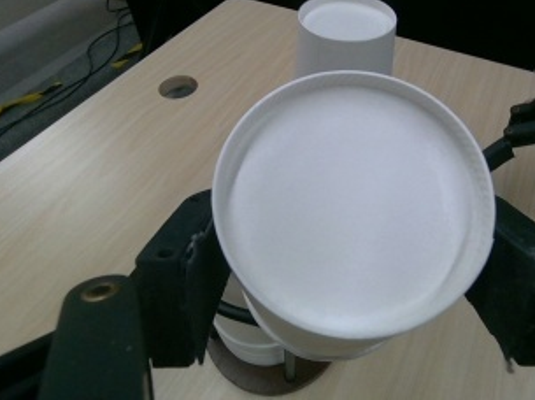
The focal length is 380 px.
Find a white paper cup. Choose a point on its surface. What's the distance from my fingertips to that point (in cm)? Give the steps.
Where the fingertips would meet: pixel (336, 214), depth ≈ 11.4 cm
White paper cup: pixel (346, 20), depth ≈ 20.6 cm
Ahead = object depth - fingertip depth = 20.6 - 11.4 = 9.2 cm
Right of the fingertips ≈ 1.3 cm
Down from the fingertips ≈ -10.0 cm
Total distance = √(ahead² + right² + down²) = √(9.2² + 1.3² + (-10.0)²) = 13.7 cm
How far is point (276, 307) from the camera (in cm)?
6.9
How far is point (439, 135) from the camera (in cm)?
8.2
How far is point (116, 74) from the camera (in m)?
1.563
